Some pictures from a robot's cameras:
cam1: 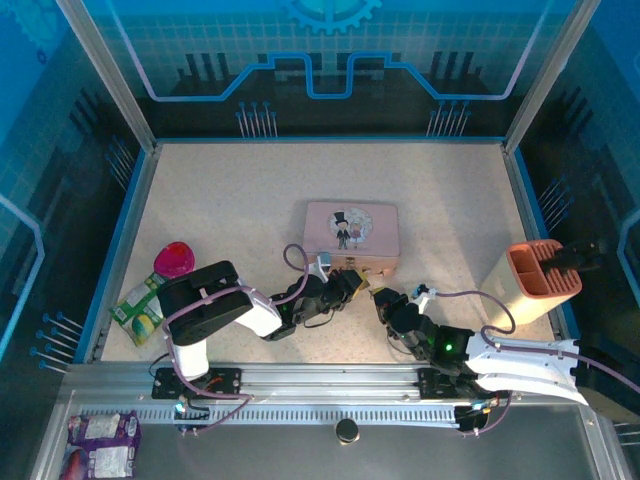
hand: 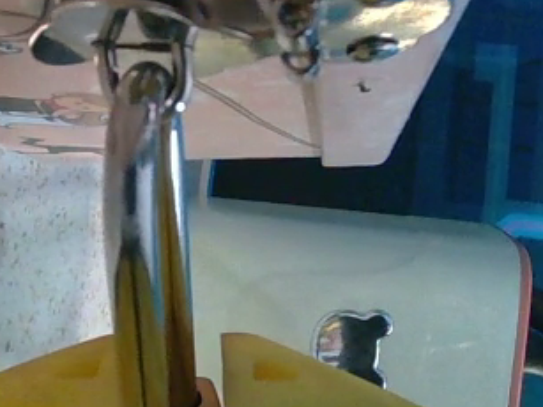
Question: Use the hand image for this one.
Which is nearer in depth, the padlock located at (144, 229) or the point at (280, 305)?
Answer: padlock located at (144, 229)

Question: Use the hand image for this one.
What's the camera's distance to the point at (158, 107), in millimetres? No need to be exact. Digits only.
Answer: 61

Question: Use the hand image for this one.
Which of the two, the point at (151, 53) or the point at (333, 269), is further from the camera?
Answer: point at (333, 269)

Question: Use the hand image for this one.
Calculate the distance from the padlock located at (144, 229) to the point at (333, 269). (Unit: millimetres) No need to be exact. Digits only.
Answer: 336

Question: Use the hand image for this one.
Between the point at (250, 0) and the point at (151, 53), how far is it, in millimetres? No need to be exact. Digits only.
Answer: 11

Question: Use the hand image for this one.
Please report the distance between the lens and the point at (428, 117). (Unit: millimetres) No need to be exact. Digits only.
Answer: 627

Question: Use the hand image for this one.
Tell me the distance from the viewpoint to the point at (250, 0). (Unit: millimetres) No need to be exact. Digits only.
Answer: 63

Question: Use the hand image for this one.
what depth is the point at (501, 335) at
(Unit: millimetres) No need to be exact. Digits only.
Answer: 382

